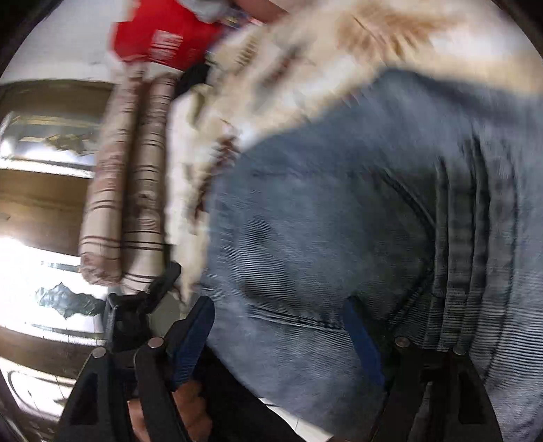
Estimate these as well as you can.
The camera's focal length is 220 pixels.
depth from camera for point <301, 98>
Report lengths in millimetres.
196 mm
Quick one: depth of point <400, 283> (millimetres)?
89 mm
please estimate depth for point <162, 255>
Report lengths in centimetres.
45.9 cm
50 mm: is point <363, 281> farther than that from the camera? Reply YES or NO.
YES
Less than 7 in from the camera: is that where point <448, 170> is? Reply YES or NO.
YES
